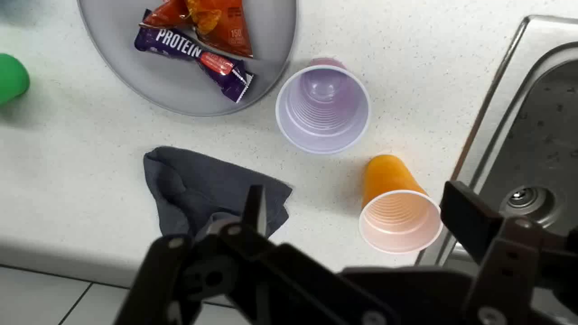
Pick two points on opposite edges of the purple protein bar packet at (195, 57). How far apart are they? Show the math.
Real size ≈ 14.2 cm
Endpoints: (140, 28), (248, 86)
Size in pixels = √((248 - 140)² + (86 - 28)²) = 123 px
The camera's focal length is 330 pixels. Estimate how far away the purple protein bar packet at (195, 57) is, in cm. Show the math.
Depth = focal length × real size / size in pixels = 330 × 14.2 / 123 = 38.1 cm
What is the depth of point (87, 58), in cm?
44.5
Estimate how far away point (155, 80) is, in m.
0.441
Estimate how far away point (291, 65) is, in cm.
41.8
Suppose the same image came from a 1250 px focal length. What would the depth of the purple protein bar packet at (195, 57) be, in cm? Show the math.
Depth = focal length × real size / size in pixels = 1250 × 14.2 / 123 = 144.3 cm
